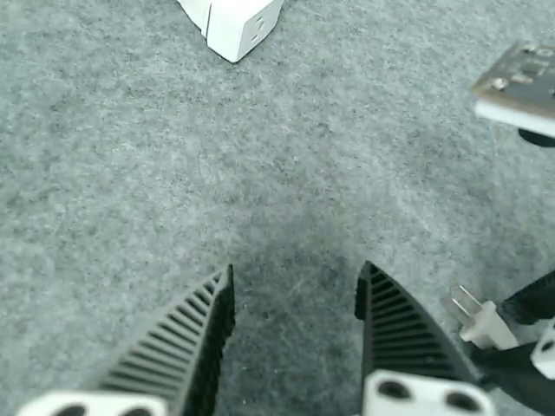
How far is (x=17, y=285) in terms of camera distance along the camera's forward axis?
0.14 metres

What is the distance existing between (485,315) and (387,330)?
0.10 metres

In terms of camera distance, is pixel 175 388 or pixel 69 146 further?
pixel 69 146

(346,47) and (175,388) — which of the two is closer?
(175,388)

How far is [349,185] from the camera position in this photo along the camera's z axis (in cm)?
18.9

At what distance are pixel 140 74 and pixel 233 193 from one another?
0.07 m

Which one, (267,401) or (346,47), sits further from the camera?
(346,47)

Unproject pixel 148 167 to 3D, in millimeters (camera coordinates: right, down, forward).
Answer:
(-50, -16, 164)

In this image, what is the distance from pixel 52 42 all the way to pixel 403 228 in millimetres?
179

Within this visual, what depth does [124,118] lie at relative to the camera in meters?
0.17

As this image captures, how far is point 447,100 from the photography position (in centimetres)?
22.2

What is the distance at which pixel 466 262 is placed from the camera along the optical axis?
0.20 meters

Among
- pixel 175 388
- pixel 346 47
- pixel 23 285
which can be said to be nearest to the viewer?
pixel 175 388

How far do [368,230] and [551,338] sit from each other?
0.08 m

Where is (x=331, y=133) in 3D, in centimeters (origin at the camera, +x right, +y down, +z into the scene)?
(3.1, -3.6, 19.4)

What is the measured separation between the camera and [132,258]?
0.500ft

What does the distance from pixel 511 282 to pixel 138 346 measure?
0.613 feet

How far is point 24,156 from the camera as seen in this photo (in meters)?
0.15

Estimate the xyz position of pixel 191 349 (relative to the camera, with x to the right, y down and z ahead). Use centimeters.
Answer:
(-1.8, 3.3, 9.0)

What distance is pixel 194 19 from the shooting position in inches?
7.34

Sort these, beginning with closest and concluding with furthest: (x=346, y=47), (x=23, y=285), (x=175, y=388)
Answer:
(x=175, y=388)
(x=23, y=285)
(x=346, y=47)

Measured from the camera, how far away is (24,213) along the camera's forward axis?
147 mm

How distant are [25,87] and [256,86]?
0.321 ft
